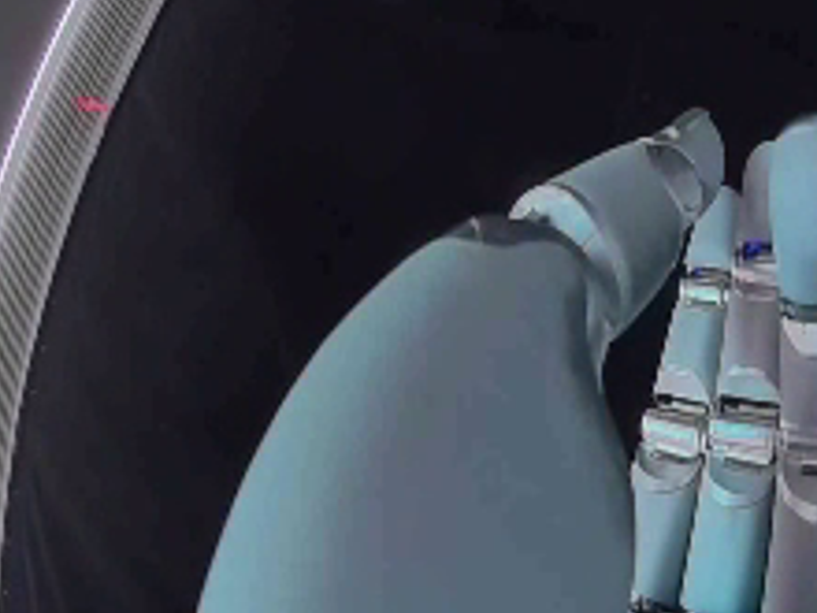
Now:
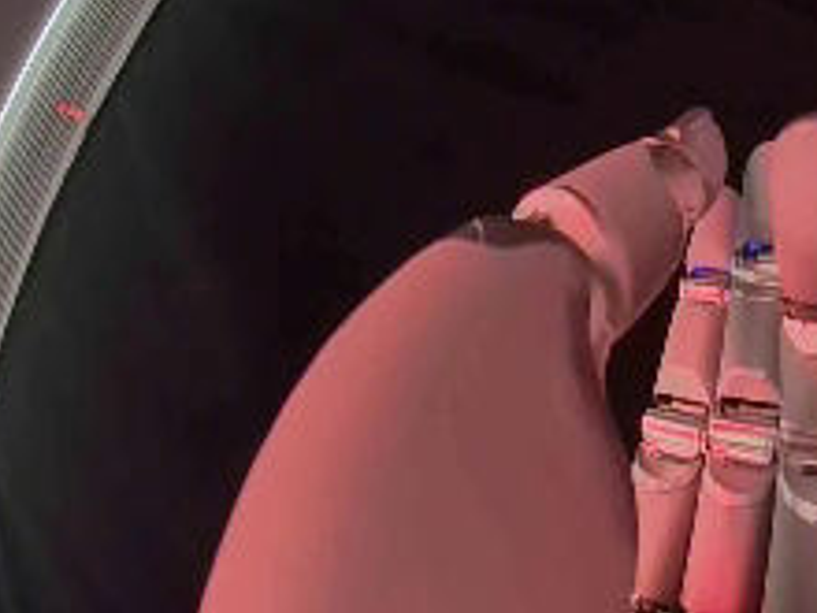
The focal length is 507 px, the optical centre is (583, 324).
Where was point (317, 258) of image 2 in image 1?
[348, 215]
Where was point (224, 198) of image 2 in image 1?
[251, 168]
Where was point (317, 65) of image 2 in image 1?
[336, 27]
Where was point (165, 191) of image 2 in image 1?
[190, 169]
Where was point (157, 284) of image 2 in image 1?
[188, 260]
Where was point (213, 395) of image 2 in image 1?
[251, 363]
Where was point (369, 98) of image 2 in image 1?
[391, 53]
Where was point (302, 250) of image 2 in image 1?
[333, 210]
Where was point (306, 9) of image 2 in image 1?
out of view
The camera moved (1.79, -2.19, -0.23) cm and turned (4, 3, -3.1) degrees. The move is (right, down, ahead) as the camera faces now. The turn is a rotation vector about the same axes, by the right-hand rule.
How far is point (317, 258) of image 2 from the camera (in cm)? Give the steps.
Match in image 1: (348, 215)
Lens distortion: too large to triangulate
Depth ≈ 70.0 cm
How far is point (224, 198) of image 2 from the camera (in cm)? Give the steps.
Match in image 1: (251, 168)
Lens distortion: too large to triangulate
Depth ≈ 74.3 cm
